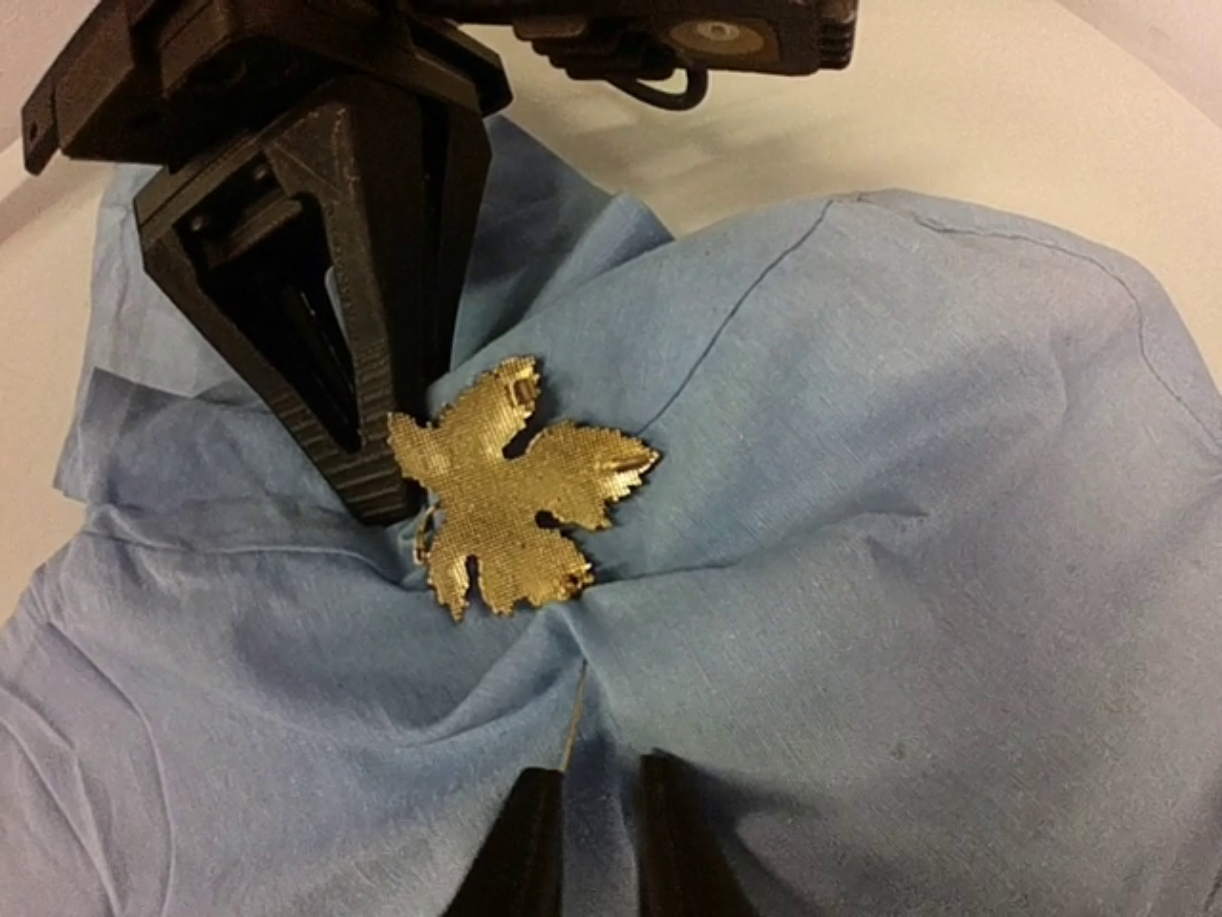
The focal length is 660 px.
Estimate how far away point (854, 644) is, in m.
0.102
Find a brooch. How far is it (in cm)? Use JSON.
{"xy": [506, 488], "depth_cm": 12.0}
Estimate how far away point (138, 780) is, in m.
0.112
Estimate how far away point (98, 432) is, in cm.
12.6
